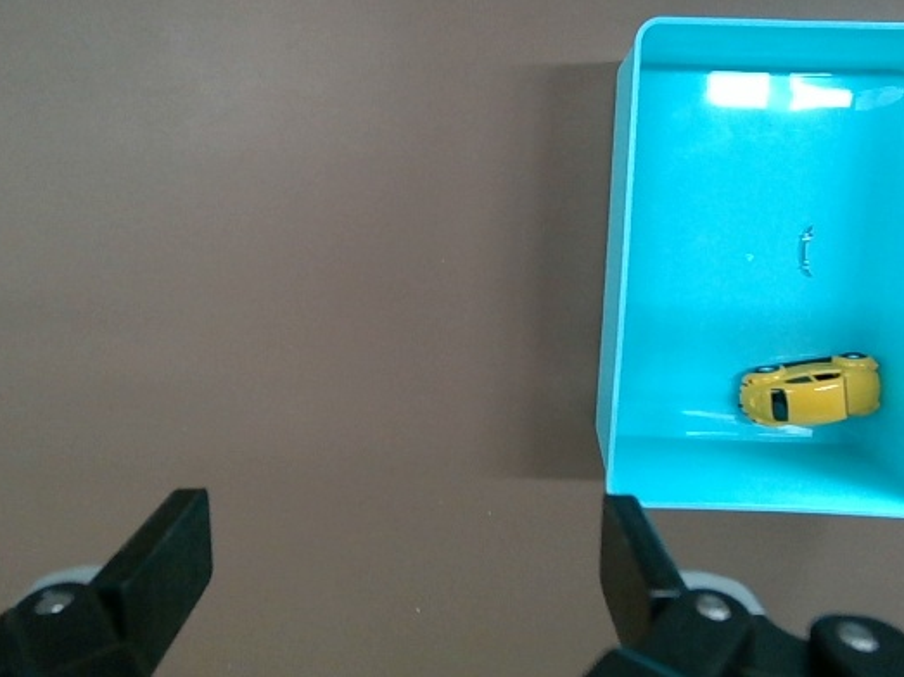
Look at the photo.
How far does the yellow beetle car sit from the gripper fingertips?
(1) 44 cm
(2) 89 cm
(1) 44 cm
